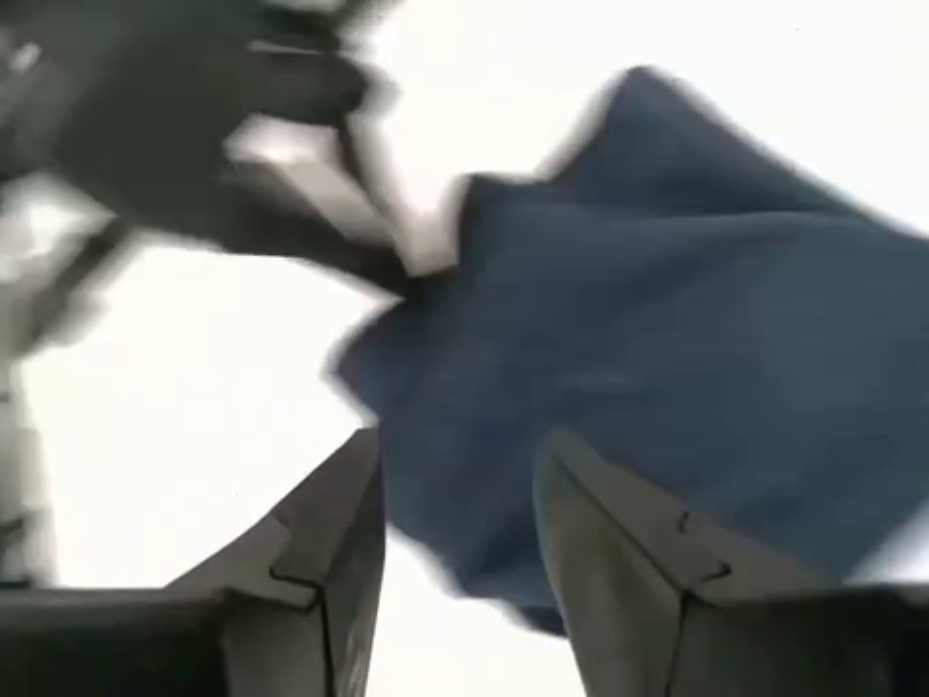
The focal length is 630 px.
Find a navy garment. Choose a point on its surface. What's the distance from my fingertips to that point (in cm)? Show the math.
Where the fingertips would meet: at (455, 458), depth: about 10.9 cm
Navy garment: at (678, 310), depth: about 20.5 cm
Forward = object depth - fingertip depth = 20.5 - 10.9 = 9.6 cm
Right of the fingertips: about 8.3 cm
Down from the fingertips: about -3.2 cm
Distance = sqrt(forward^2 + right^2 + down^2) = sqrt(9.6^2 + 8.3^2 + (-3.2)^2) = 13.1 cm
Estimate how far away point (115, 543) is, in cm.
37.1
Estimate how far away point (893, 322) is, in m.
0.178
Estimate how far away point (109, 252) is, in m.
0.175
